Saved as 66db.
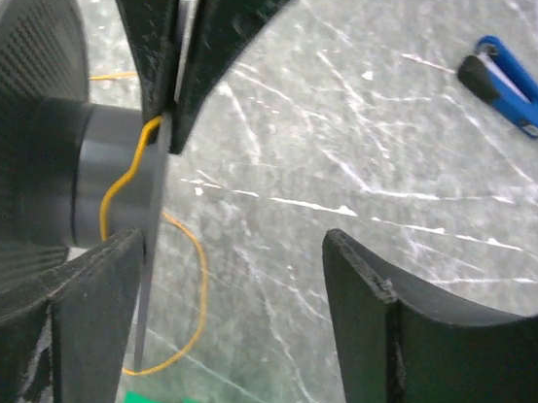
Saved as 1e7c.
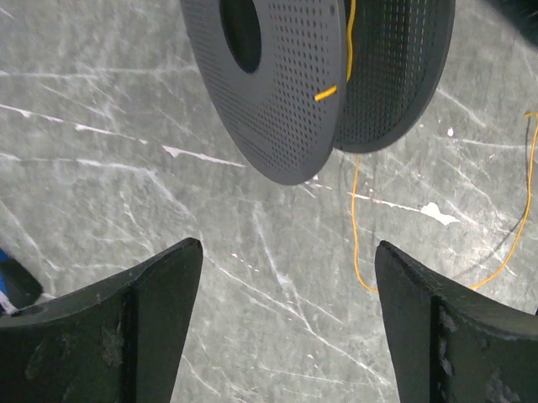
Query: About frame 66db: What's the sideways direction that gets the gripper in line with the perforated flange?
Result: left
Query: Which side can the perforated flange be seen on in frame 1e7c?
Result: right
